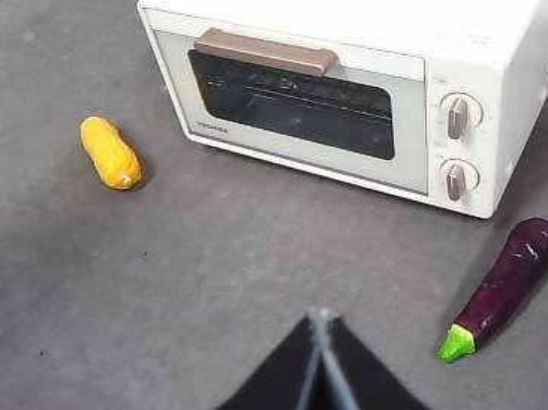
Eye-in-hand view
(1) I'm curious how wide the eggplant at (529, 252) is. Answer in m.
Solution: Roughly 0.036 m.
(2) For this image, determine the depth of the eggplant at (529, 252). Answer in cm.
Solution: Roughly 59.4 cm.
